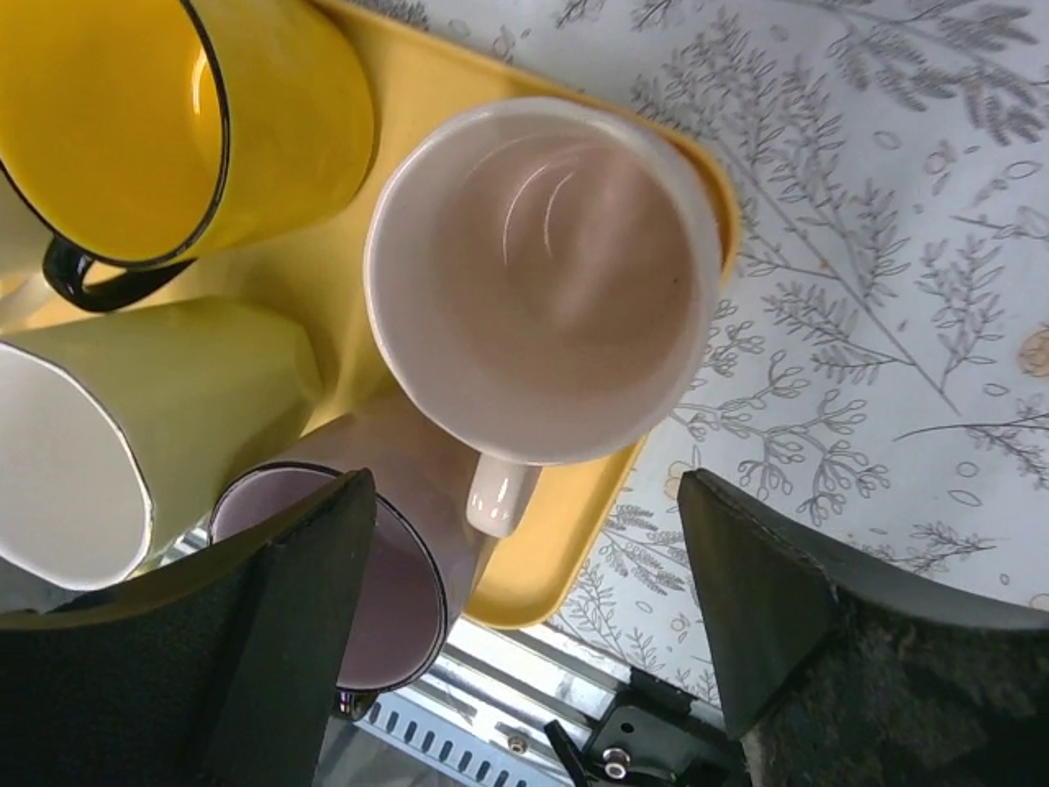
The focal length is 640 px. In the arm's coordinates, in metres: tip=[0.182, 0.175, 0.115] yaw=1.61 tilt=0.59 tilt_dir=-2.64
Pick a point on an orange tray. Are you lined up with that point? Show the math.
Orange tray: at (304, 274)
Where the gripper would land: (549, 448)
Error right in the picture ≈ -0.130 m
Error up in the picture ≈ 0.027 m
Picture right, in the arm's axes = (cos(yaw), sin(yaw)) = (cos(1.61), sin(1.61)) = (-0.039, 0.999)
Picture up, in the arm's axes = (-sin(yaw), cos(yaw)) = (-0.999, -0.039)
Move = error right · picture right + error up · picture up = -0.130 · (-0.039, 0.999) + 0.027 · (-0.999, -0.039) = (-0.022, -0.131) m
New position = tip + move = (0.182, 0.175) + (-0.022, -0.131) = (0.160, 0.044) m
Distance to move = √((-0.022)² + (-0.131)²) = 0.133 m
Lined up (within 0.02 m)? 0.133 ≥ 0.02, so no
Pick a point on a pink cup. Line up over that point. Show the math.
Pink cup: at (428, 558)
Where the gripper would land: (549, 448)
Error right in the picture ≈ -0.039 m
Error up in the picture ≈ -0.043 m
Picture right, in the arm's axes = (cos(yaw), sin(yaw)) = (cos(1.61), sin(1.61)) = (-0.039, 0.999)
Picture up, in the arm's axes = (-sin(yaw), cos(yaw)) = (-0.999, -0.039)
Move = error right · picture right + error up · picture up = -0.039 · (-0.039, 0.999) + (-0.043) · (-0.999, -0.039) = (0.044, -0.037) m
New position = tip + move = (0.182, 0.175) + (0.044, -0.037) = (0.226, 0.138) m
Distance to move = √(0.044² + (-0.037)²) = 0.057 m
Lined up before moving (within 0.02 m)? 0.057 ≥ 0.02, so no
